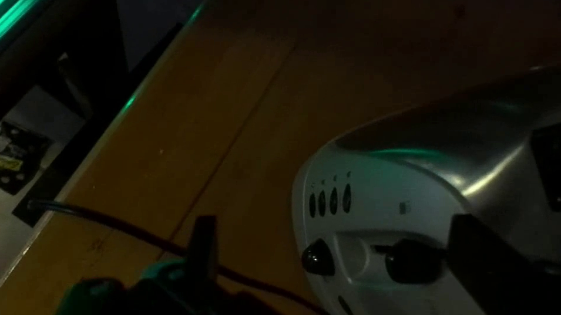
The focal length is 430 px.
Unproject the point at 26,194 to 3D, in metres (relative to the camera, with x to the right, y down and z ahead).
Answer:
(-0.626, 0.091, 1.022)

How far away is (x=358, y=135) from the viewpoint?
0.291 meters

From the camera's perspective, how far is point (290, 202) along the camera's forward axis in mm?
343

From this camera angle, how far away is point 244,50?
357 millimetres

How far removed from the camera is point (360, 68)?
0.385 metres

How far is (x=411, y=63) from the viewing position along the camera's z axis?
0.401 meters

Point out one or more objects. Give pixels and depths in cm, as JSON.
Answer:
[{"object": "black round knob", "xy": [319, 258], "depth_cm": 27.3}, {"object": "black lever", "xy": [413, 261], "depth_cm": 19.9}]

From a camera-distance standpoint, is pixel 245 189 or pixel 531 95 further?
pixel 245 189

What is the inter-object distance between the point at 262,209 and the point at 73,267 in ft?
0.470

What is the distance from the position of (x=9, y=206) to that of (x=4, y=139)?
167 mm

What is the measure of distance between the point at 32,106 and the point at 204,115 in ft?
2.988

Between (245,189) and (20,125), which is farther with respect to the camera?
(20,125)

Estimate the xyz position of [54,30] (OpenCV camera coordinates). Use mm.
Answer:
(-242, -136, 454)

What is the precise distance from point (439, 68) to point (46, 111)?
97.8 centimetres

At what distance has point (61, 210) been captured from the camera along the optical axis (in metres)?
0.290

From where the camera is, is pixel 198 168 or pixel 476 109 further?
pixel 198 168

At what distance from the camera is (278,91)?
1.177 ft

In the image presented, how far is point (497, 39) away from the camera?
0.434 m
